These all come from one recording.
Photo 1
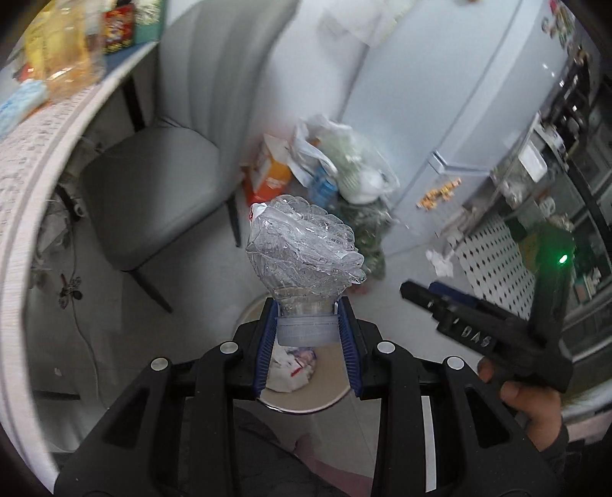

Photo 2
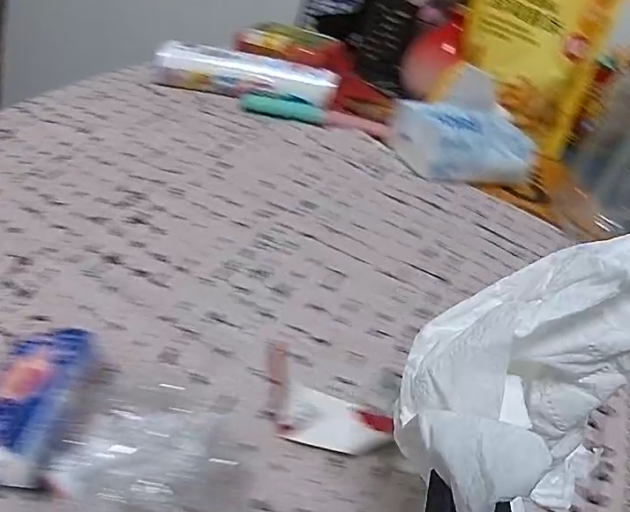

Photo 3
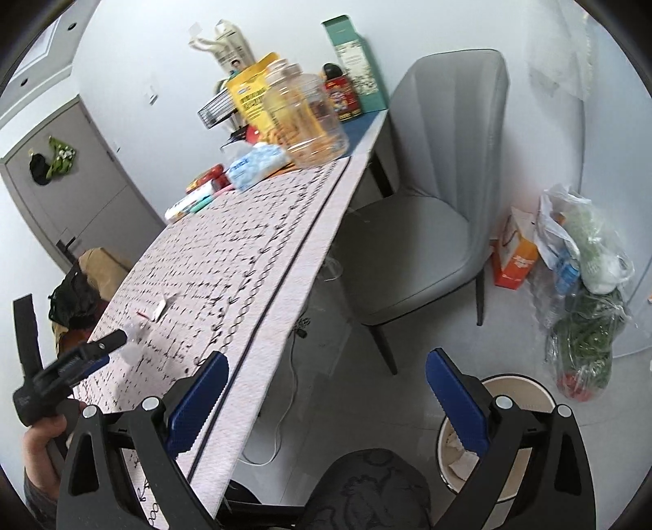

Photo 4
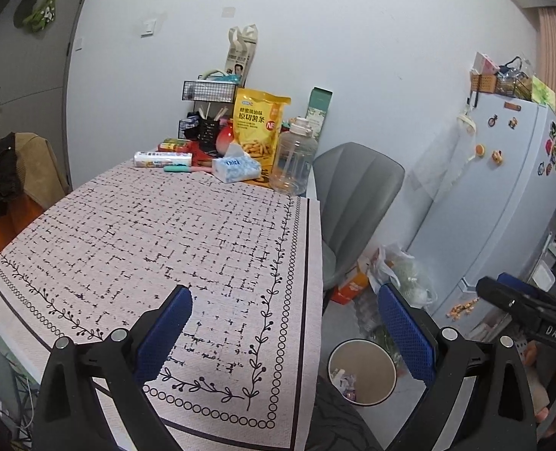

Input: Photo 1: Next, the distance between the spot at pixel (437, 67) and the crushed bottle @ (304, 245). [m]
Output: The distance is about 0.711 m.
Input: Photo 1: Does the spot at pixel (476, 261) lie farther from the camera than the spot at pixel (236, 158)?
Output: Yes
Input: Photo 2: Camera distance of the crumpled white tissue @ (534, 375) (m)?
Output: Around 0.114 m.
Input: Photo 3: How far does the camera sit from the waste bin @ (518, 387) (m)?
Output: The waste bin @ (518, 387) sits about 0.339 m away.
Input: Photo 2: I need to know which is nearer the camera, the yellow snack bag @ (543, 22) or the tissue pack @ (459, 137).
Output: The tissue pack.
